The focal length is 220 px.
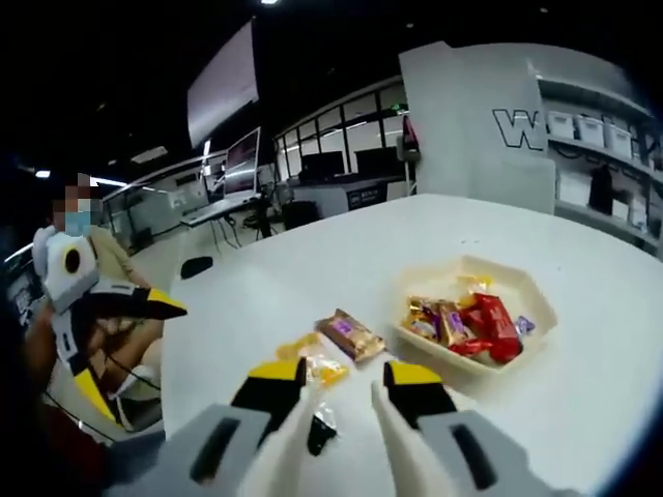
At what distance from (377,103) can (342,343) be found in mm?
3894

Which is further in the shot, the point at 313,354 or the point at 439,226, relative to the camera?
the point at 439,226

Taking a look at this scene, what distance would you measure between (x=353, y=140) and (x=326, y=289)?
4.04m

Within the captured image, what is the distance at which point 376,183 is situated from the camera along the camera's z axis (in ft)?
7.52

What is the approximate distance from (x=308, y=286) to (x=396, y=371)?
0.28 metres

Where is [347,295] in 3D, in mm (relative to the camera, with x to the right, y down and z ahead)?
(8, 54, 317)

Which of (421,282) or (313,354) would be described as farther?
(421,282)

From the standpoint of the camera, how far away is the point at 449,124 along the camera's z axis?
6.124ft

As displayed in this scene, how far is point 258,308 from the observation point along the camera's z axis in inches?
12.19

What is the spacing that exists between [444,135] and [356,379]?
8.503ft

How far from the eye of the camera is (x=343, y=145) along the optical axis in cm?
388.6

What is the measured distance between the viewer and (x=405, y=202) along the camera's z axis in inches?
35.40

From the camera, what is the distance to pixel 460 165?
78.36 inches

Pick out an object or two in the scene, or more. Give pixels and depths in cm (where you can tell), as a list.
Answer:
- brown packet (350,334): 21.7 cm
- container (528,300)

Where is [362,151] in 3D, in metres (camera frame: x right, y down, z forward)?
(0.341, -1.813, 3.340)

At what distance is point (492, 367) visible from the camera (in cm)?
15.1

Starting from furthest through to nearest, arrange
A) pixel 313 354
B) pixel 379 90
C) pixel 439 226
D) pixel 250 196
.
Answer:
1. pixel 379 90
2. pixel 250 196
3. pixel 439 226
4. pixel 313 354

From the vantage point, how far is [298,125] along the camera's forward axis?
4484 millimetres
